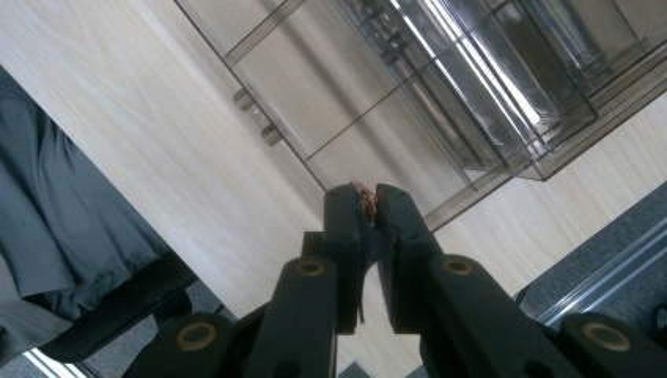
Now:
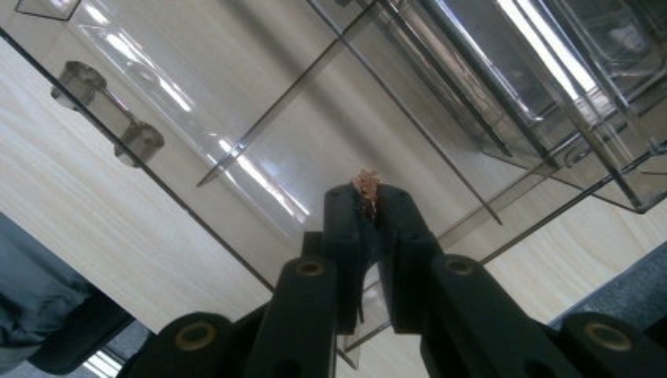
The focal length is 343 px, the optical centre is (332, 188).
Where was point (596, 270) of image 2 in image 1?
[542, 258]
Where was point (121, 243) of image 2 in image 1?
[202, 216]
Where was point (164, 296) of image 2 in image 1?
[226, 261]
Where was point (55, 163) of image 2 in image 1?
[165, 152]
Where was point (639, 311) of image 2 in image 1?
hidden
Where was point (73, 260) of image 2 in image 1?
[160, 228]
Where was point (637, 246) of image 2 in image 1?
[568, 242]
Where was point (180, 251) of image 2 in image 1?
[246, 225]
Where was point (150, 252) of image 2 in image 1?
[222, 225]
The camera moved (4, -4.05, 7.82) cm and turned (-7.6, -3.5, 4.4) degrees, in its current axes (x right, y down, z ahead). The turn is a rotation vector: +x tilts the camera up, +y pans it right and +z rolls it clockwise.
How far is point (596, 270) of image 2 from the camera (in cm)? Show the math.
Same point in image 1: (542, 258)
Lens distortion: small
Without the rotation = (542, 258) rotated by (7.6, 3.5, -4.4) degrees = (572, 196)
Disparity in y = 196 - 270 = -74 px
Pixels from centre = 196 - 188 = 8 px
Depth = (focal length · move down - pixels from centre · move ahead) / disparity = (343 · (-4.05) - 8 · 7.82) / (-74) = (-1389.15 - 62.56) / (-74) = -1451.71 / (-74) = 19.6 cm
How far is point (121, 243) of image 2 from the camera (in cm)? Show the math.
Same point in image 1: (202, 216)
Lens distortion: small
Without the rotation = (202, 216) rotated by (7.6, 3.5, -4.4) degrees = (227, 179)
Disparity in x = 227 - 121 = 106 px
Pixels from centre = 227 - 332 = -105 px
Depth = (focal length · move right - pixels from centre · move ahead) / disparity = (343 · 4 - (-105) · 7.82) / 106 = (1372 - (-821.1)) / 106 = 2193.1 / 106 = 20.7 cm
